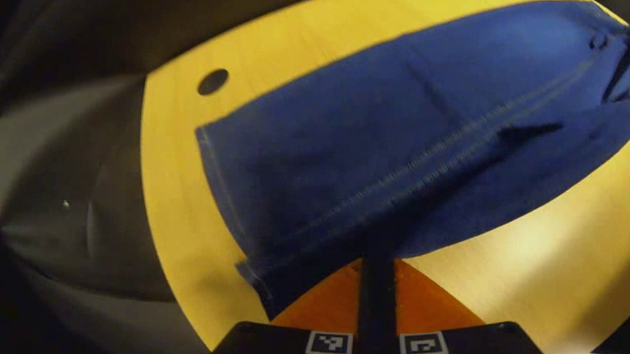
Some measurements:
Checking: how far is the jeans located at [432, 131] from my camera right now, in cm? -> 22.3 cm
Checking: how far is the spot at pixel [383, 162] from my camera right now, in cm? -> 22.6 cm
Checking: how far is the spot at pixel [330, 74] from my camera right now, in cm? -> 28.3 cm
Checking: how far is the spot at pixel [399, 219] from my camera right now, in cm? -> 20.6 cm
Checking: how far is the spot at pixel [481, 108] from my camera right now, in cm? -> 21.5 cm
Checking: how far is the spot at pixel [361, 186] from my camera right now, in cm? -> 22.4 cm
